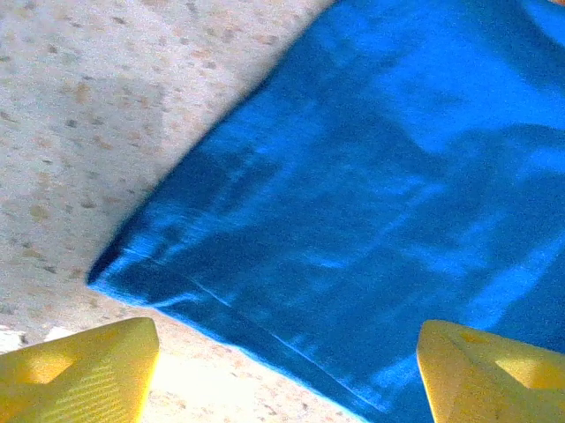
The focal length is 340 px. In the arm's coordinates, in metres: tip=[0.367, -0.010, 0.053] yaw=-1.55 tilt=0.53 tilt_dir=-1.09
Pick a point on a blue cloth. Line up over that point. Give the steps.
Blue cloth: at (377, 194)
Going straight down, the gripper lands at: (238, 281)
Gap right in the image: about 0.061 m
Gap up in the image: about 0.027 m
Image right, in the arm's axes = (cos(yaw), sin(yaw)) = (cos(-1.55), sin(-1.55)) = (0.021, -1.000)
Image up, in the arm's axes = (-sin(yaw), cos(yaw)) = (1.000, 0.021)
Move = gap right * image right + gap up * image up = 0.061 * (0.021, -1.000) + 0.027 * (1.000, 0.021) = (0.028, -0.060) m
Goal = tip + move = (0.367, -0.010) + (0.028, -0.060) = (0.395, -0.070) m
Distance to move = sqrt(0.028^2 + (-0.060)^2) = 0.066 m
Lined up before the move (within 0.02 m)? 0.066 >= 0.02, so no
